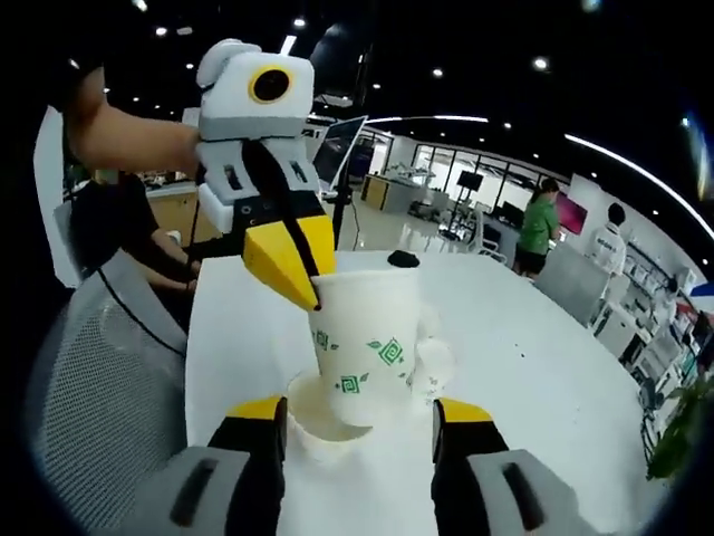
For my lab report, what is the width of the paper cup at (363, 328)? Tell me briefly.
roughly 52 mm

